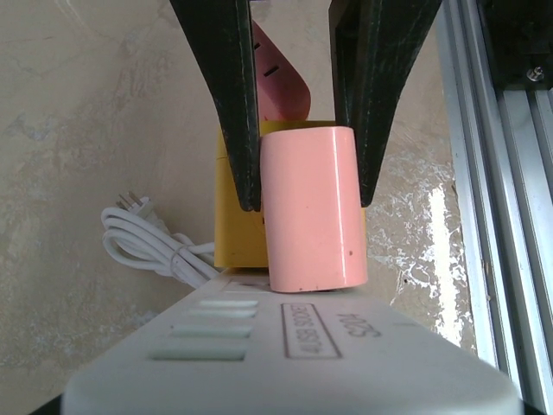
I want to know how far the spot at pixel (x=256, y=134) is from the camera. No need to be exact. Around 9 cm.
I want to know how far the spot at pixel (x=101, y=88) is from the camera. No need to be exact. Around 39 cm.
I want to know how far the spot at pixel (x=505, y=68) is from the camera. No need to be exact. Around 34 cm.
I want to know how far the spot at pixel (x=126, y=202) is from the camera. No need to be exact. Around 33 cm.
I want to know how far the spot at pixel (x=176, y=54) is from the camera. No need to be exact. Around 40 cm.
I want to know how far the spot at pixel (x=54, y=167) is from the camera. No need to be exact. Around 36 cm.
